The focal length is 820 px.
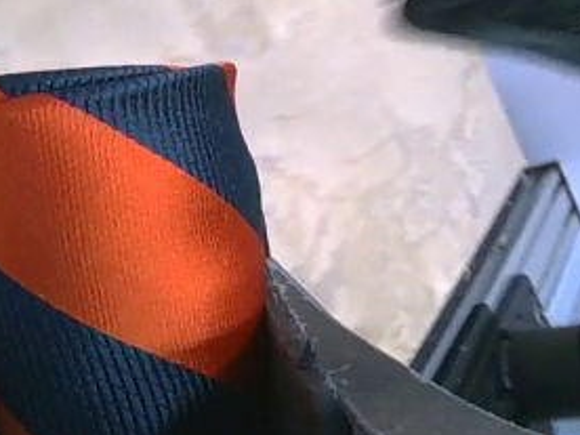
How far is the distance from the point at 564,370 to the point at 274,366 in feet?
1.676

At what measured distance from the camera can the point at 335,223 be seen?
50.1 centimetres

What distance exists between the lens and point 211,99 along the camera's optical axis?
11.5cm

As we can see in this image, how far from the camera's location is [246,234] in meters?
0.118

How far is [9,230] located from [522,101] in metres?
0.783

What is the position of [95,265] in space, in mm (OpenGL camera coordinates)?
(-25, -6, -104)

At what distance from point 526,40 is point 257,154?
30.6 cm

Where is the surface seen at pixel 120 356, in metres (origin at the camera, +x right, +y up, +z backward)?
(-0.022, -0.018, -0.106)

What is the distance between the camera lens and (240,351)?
0.114m

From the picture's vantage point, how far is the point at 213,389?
0.111 metres

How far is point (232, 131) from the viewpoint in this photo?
0.121 meters

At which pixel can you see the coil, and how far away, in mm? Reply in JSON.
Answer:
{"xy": [101, 295], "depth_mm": 104}

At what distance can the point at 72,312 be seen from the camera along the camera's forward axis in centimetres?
10.4

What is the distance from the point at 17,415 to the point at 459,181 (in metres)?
0.587

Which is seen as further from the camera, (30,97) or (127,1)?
(127,1)

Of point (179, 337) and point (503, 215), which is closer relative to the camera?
point (179, 337)

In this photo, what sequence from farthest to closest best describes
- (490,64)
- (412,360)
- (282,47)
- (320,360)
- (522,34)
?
(490,64) → (412,360) → (282,47) → (522,34) → (320,360)

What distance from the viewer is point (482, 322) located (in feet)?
2.038
